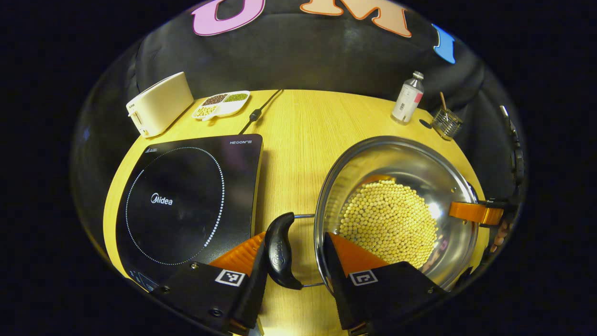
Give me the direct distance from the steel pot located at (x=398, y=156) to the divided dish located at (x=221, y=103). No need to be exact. ~44cm
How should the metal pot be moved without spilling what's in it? Hold it firmly by its handle and keep it level as you move it slowly.
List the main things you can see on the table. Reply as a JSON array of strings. ["black cooktop", "metal pot holding small pale yellow pieces", "white boxy object", "white divided dish", "bottle with a silver-coloured cap", "small dark container with a stick in it", "black cable"]
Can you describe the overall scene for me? A light wooden table holds a black cooktop on the left and a shiny metal pot with small pale yellow pieces in it on the right. Toward the back are a white boxy object, a white divided dish, a bottle and a small dark container. Behind the table is a black covering with large colourful letters on it, and gripper fingers with square markers reach in from the bottom.
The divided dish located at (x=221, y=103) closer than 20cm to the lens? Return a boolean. False
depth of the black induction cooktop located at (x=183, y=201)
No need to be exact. ~14cm
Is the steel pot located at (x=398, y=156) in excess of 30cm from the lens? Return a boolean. False
